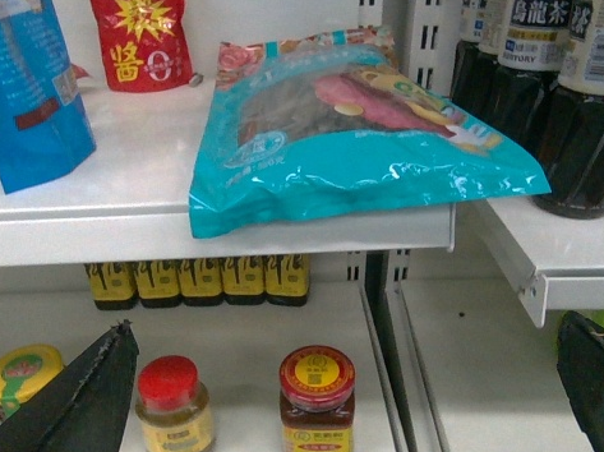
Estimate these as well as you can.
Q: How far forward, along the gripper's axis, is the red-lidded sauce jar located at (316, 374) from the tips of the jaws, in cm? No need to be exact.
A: 26cm
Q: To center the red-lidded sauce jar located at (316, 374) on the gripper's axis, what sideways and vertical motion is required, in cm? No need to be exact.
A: 1cm to the right, then 28cm down
